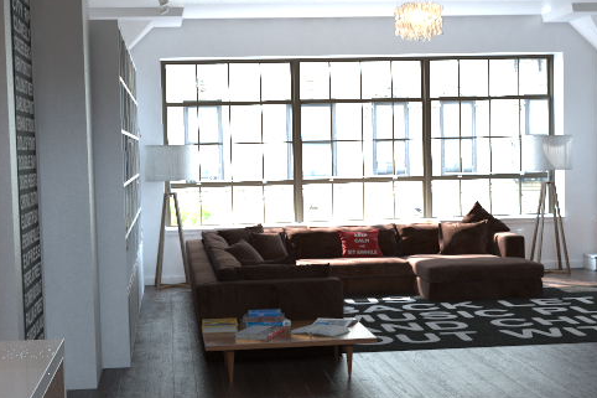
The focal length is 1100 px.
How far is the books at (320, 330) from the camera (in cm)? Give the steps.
Edges: (292, 329), (349, 332)
True size ≈ 38.2 cm
Apparent size = √((349 - 292)² + (332 - 329)²) = 57 px
Distance = focal length · true size / apparent size = 1100 · 38.2 / 57 = 737.2 cm
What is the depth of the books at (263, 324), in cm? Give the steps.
Edges: (241, 322), (291, 323)
True size ≈ 35.1 cm
Apparent size = √((291 - 241)² + (323 - 322)²) = 50 px
Distance = focal length · true size / apparent size = 1100 · 35.1 / 50 = 772.2 cm
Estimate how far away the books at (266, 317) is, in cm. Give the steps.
Edges: (242, 318), (283, 316)
True size ≈ 28.7 cm
Apparent size = √((283 - 242)² + (318 - 316)²) = 41 px
Distance = focal length · true size / apparent size = 1100 · 28.7 / 41 = 770.0 cm
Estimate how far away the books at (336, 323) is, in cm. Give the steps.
Edges: (313, 323), (355, 323)
True size ≈ 29.8 cm
Apparent size = 355 - 313 = 42 px
Distance = focal length · true size / apparent size = 1100 · 29.8 / 42 = 780.5 cm
